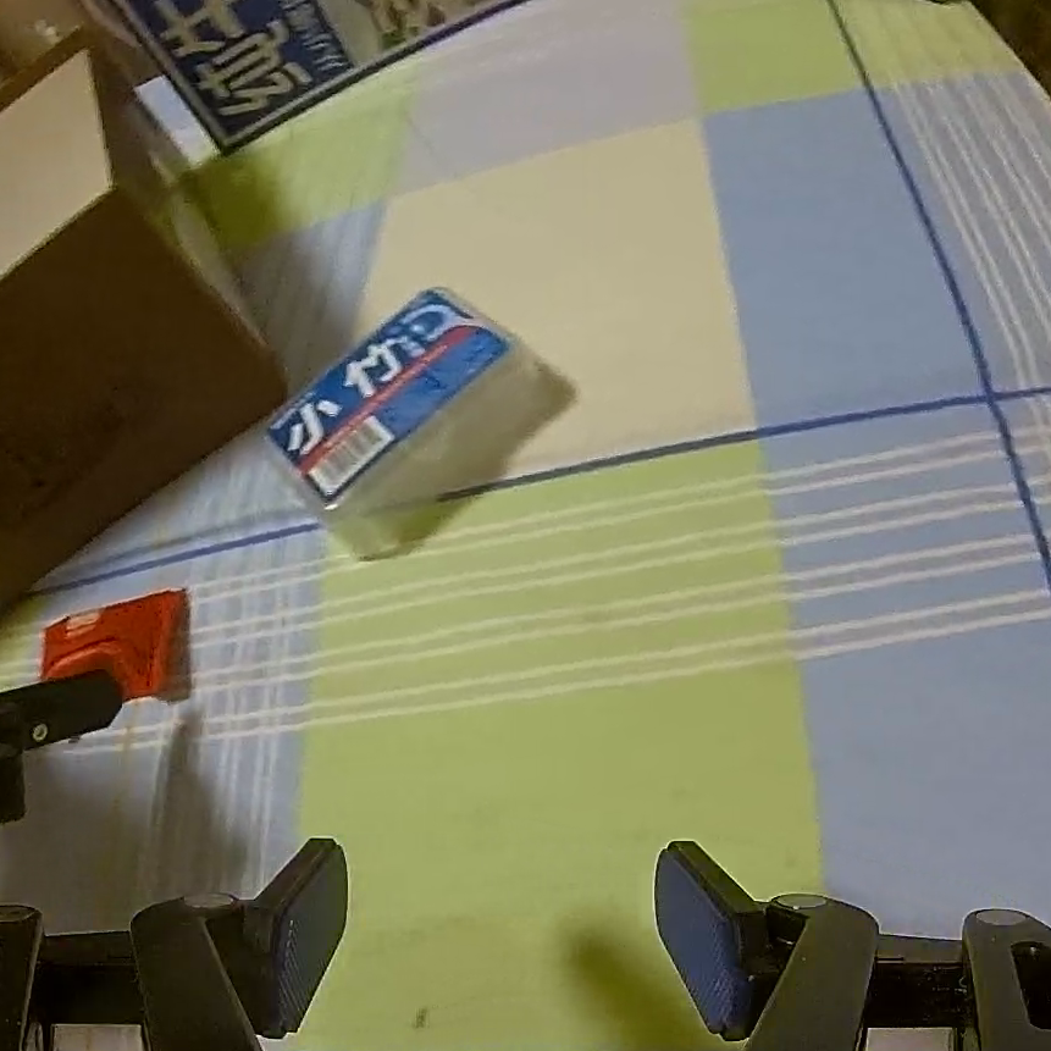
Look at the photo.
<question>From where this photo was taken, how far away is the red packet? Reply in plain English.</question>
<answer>Estimated at 30.7 cm.</answer>
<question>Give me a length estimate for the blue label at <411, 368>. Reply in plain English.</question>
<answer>around 7.7 cm</answer>
